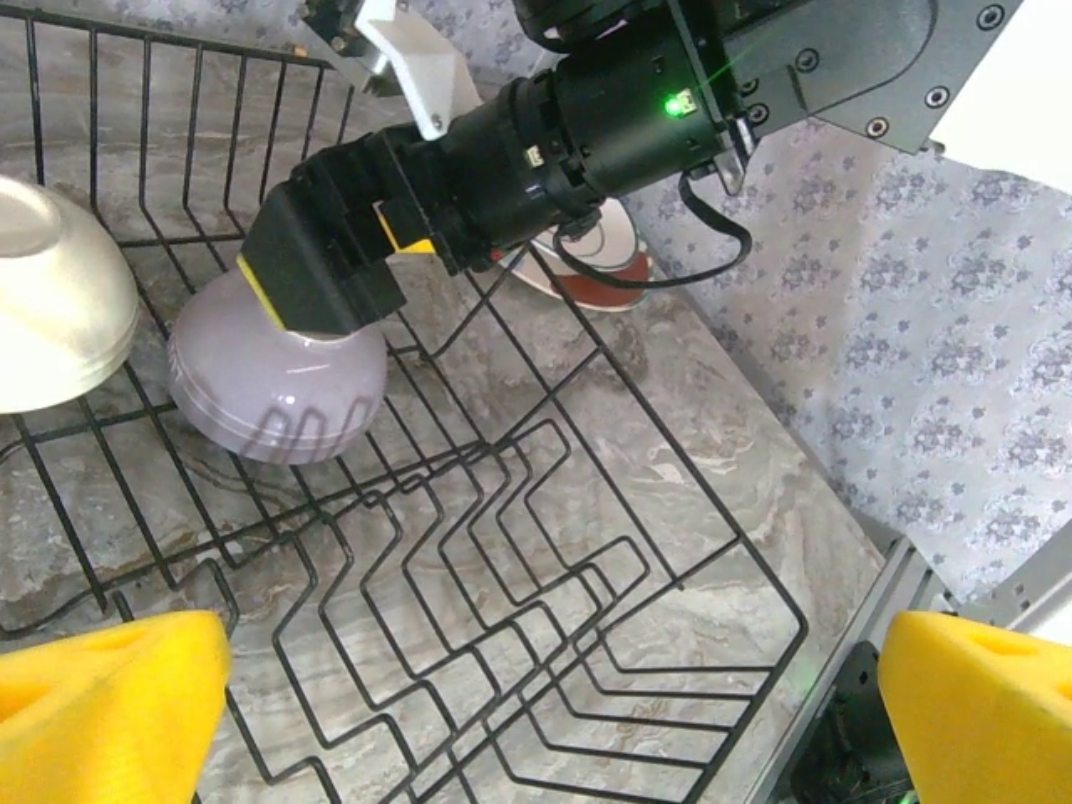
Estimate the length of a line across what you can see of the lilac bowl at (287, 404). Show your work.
Actual size ≈ 10.5 cm
Opposite edges: (171, 334), (372, 417)
Size in the image = √((372 − 171)² + (417 − 334)²) = 217 px
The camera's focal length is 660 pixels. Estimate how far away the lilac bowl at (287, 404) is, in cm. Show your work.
Distance = focal length × actual size / size in the image = 660 × 10.5 / 217 = 31.9 cm
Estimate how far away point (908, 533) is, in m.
0.746
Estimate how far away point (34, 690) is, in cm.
7.0
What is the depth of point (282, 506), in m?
0.361
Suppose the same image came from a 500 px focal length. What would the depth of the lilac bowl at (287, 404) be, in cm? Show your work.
Distance = focal length × actual size / size in the image = 500 × 10.5 / 217 = 24.2 cm
